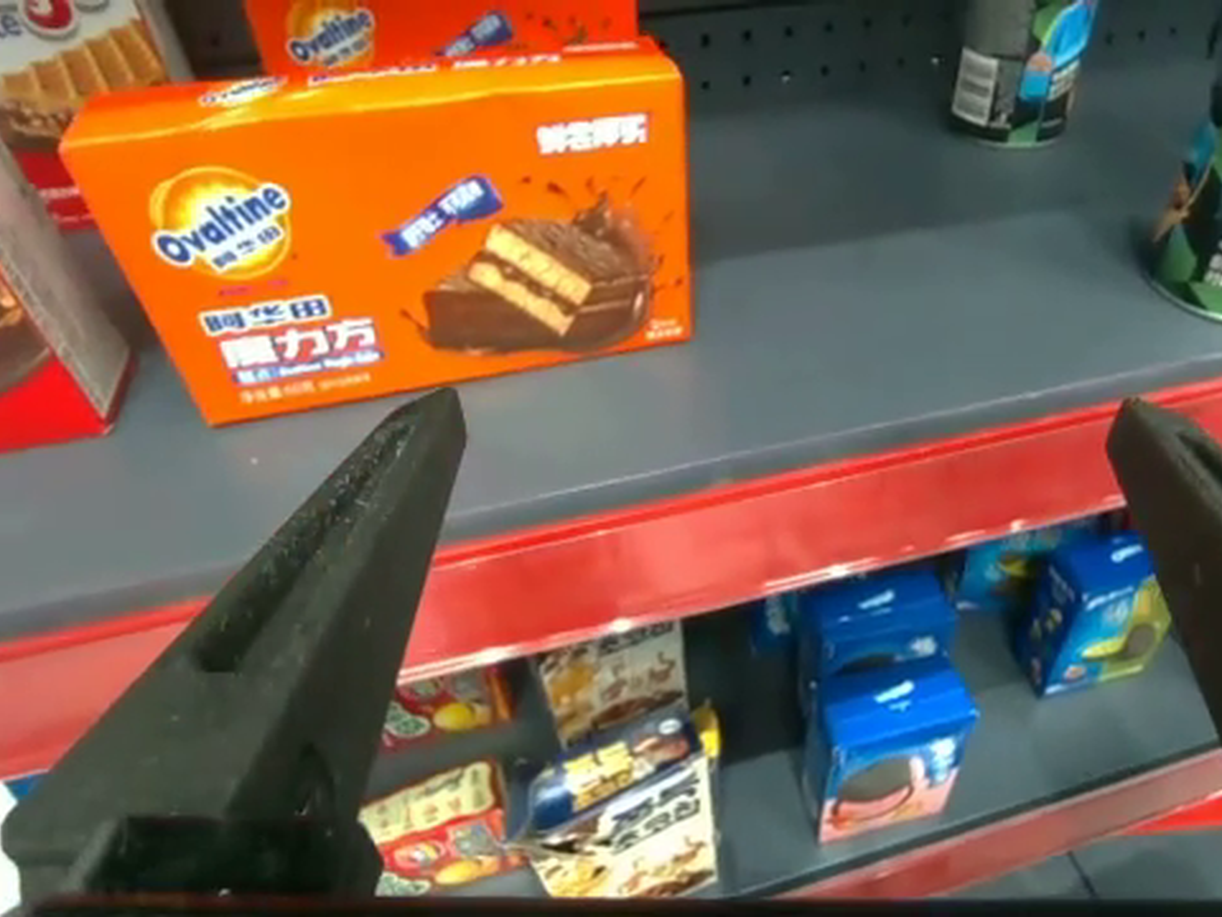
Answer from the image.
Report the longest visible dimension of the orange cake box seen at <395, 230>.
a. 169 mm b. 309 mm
a. 169 mm
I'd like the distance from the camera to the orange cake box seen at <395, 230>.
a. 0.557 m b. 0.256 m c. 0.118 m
b. 0.256 m
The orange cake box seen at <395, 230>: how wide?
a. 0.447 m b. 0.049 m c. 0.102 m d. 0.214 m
c. 0.102 m
